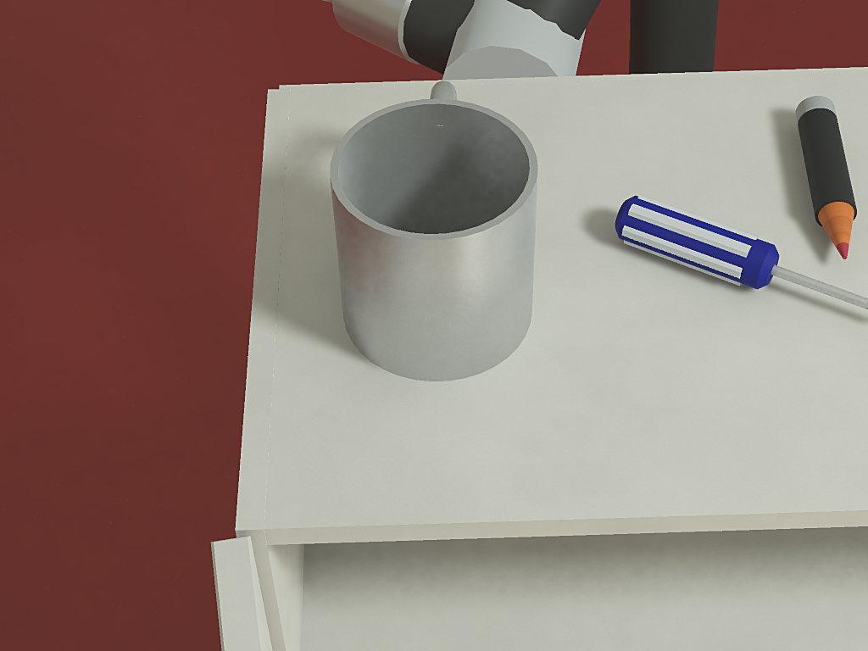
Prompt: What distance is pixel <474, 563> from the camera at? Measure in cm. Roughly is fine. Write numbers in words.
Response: Seventy centimetres

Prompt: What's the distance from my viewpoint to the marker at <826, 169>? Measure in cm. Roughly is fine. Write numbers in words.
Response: Sixty-four centimetres

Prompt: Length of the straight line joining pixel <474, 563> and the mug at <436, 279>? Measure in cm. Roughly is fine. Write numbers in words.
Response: Twenty centimetres

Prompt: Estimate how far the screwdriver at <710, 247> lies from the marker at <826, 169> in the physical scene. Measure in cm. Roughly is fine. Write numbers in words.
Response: Seven centimetres

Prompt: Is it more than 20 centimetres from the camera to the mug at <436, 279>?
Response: Yes

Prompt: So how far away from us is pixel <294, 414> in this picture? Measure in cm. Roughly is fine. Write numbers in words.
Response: Fifty-eight centimetres

